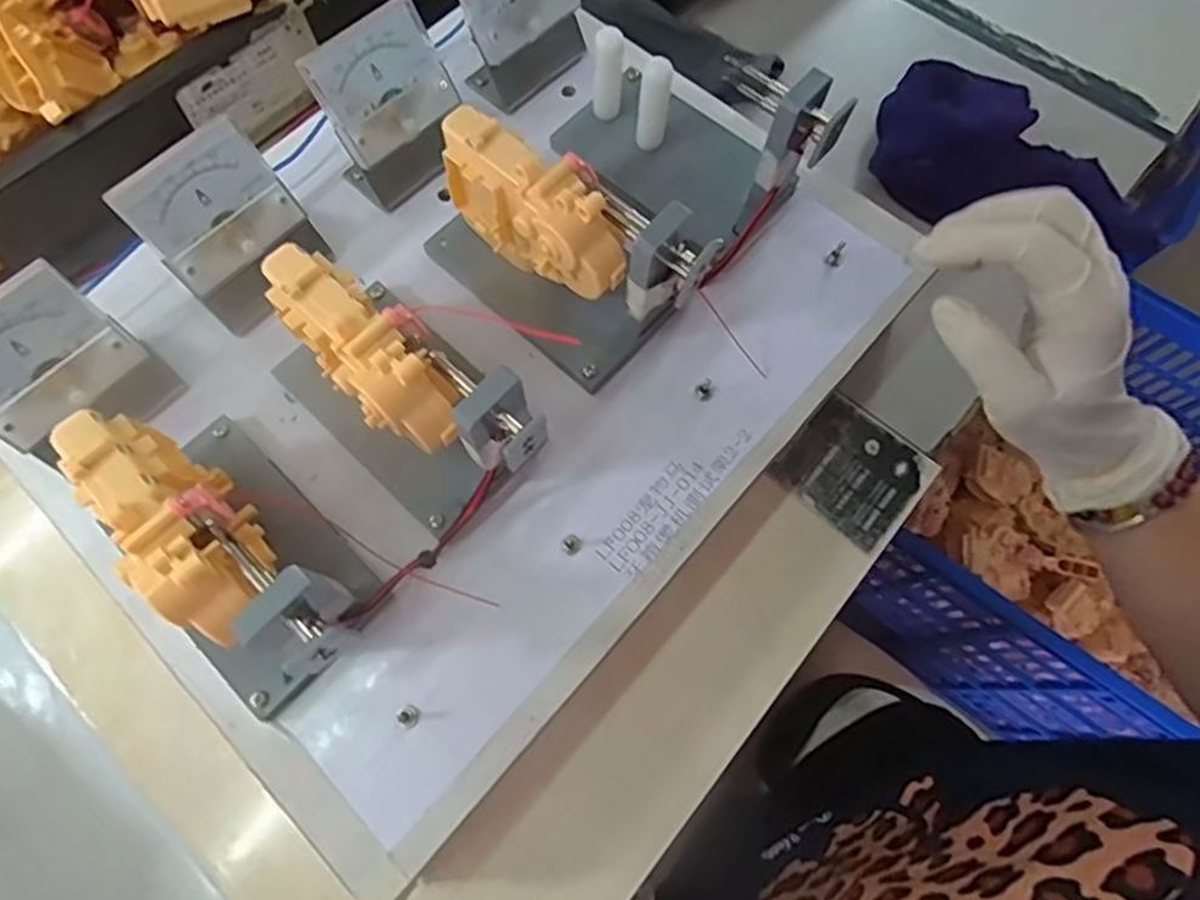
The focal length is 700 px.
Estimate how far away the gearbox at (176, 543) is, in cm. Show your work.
Endpoints: (60, 423), (251, 600)
Physical span ≈ 10.3 cm
Span in the image = sqrt((251 - 60)^2 + (600 - 423)^2) = 260 px
Depth = focal length * physical span / span in the image = 700 * 10.3 / 260 = 27.7 cm
